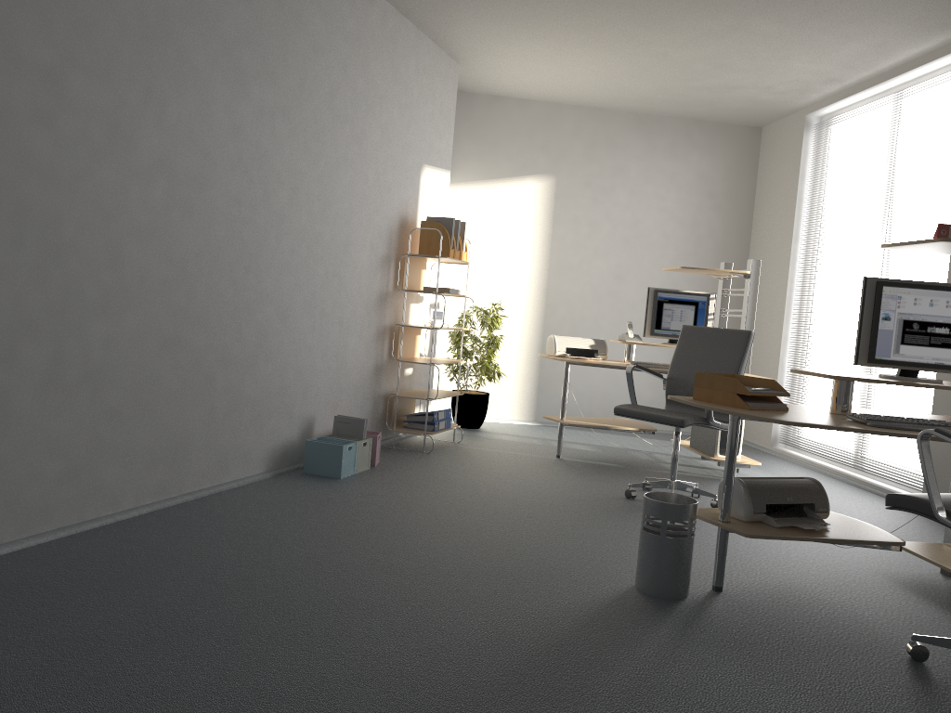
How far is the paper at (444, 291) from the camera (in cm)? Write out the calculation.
Edge pixels: (422, 289), (460, 291)
True size ≈ 28.7 cm
Apparent size = sqrt((460 - 422)^2 + (291 - 289)^2) = 38 px
Focal length ≈ 820 px
Distance = focal length * true size / apparent size = 820 * 28.7 / 38 = 619.3 cm
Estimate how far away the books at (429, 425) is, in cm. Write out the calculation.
Edge pixels: (402, 427), (452, 423)
True size ≈ 36.7 cm
Apparent size = sqrt((452 - 402)^2 + (427 - 423)^2) = 50 px
Distance = focal length * true size / apparent size = 820 * 36.7 / 50 = 601.9 cm
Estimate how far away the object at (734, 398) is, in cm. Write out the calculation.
Edge pixels: (692, 395), (787, 405)
True size ≈ 39.1 cm
Apparent size = sqrt((787 - 692)^2 + (405 - 395)^2) = 96 px
Distance = focal length * true size / apparent size = 820 * 39.1 / 96 = 334.0 cm
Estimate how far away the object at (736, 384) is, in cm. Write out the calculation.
Edge pixels: (694, 383), (787, 391)
True size ≈ 38.1 cm
Apparent size = sqrt((787 - 694)^2 + (391 - 383)^2) = 93 px
Distance = focal length * true size / apparent size = 820 * 38.1 / 93 = 335.9 cm
